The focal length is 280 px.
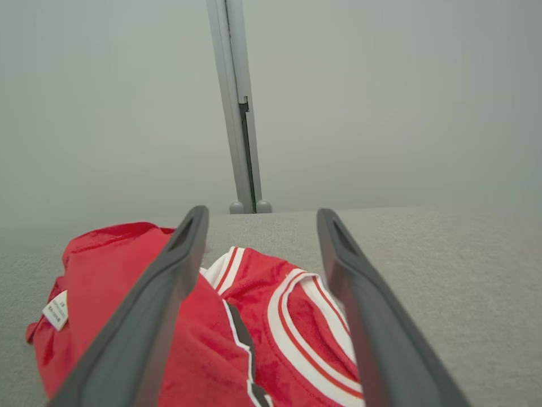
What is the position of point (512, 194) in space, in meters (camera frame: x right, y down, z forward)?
(0.573, -0.021, 0.646)

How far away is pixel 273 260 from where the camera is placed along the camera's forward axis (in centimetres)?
27.6

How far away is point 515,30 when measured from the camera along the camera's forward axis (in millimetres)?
497

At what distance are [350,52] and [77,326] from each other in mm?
598

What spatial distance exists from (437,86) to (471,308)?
49.2 centimetres

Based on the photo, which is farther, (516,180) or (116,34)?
(516,180)

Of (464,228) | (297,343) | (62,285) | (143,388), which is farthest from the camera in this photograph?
(464,228)

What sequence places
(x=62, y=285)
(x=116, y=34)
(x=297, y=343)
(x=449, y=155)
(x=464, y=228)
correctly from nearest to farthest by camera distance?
(x=297, y=343)
(x=62, y=285)
(x=464, y=228)
(x=116, y=34)
(x=449, y=155)

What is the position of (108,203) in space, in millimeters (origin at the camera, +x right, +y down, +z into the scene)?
(-445, -1, 742)

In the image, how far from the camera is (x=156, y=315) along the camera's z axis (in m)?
0.064

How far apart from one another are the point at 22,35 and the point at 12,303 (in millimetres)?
620

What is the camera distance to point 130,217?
29.70 inches

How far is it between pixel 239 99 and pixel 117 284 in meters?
0.502

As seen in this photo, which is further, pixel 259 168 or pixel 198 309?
pixel 259 168

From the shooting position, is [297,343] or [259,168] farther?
[259,168]

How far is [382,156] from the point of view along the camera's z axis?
24.86 inches

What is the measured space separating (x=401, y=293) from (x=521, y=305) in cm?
9.6

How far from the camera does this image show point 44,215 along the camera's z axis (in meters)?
0.779

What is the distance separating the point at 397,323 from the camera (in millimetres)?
64

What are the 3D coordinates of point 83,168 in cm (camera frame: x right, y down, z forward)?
(-48.8, -9.1, 70.1)

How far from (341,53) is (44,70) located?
25.77 inches

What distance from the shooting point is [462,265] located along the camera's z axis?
275 millimetres

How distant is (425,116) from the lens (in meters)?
0.585
